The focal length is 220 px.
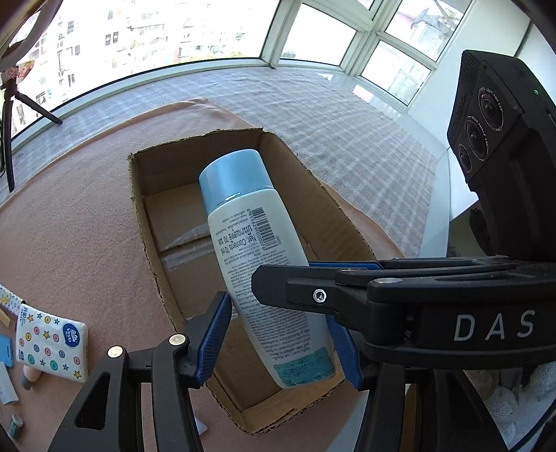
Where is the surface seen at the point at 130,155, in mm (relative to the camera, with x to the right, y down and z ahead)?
(-142, -70, 171)

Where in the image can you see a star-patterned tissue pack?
(50, 342)

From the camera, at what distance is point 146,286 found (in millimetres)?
177

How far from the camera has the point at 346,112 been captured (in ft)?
1.92

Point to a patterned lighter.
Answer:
(5, 299)

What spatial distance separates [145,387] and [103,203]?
0.21m

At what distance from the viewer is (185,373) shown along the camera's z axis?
0.06 metres

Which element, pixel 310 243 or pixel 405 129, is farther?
pixel 405 129

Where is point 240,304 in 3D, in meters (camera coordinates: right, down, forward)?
(-0.020, 0.040, 0.109)

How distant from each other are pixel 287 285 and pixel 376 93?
134.2 centimetres

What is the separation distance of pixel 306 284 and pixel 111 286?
7.65 inches

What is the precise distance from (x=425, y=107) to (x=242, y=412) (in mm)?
1459

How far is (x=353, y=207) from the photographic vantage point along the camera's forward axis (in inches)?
12.58

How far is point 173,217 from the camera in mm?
220

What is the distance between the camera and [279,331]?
10.2 cm

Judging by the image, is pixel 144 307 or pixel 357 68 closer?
pixel 144 307

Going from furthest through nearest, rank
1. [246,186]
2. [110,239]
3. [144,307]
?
[110,239] → [144,307] → [246,186]

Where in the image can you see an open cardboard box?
(140,209)

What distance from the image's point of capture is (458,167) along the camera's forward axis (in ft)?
2.16

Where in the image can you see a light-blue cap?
[236,177]

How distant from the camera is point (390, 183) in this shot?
1.350 feet
